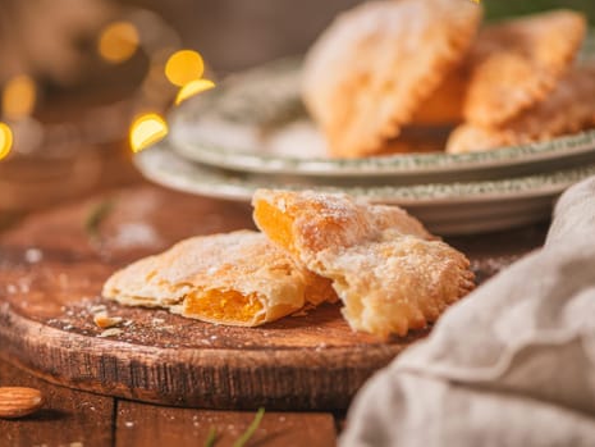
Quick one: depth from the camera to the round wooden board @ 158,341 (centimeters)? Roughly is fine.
Around 46 cm.
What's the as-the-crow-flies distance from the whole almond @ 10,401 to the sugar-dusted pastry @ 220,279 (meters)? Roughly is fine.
Around 0.08 m.
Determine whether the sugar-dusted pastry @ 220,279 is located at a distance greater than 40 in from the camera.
No.
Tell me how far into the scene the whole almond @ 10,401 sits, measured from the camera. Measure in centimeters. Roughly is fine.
Around 45 cm.
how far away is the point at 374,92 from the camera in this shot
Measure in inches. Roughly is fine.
Around 24 in.
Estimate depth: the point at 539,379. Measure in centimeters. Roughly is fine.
Around 39 cm.
